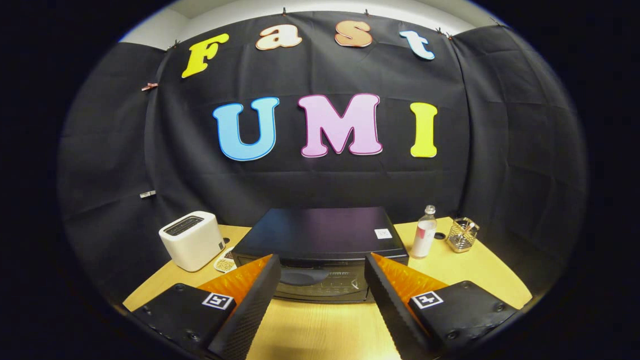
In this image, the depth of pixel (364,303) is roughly 32 centimetres.
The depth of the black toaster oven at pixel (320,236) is 35 centimetres.
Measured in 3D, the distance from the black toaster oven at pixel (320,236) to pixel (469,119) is 114 centimetres.
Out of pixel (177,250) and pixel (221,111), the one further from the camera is pixel (221,111).
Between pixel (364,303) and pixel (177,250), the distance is 52 centimetres.
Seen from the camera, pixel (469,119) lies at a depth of 77 centimetres.
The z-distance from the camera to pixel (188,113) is 72 centimetres.
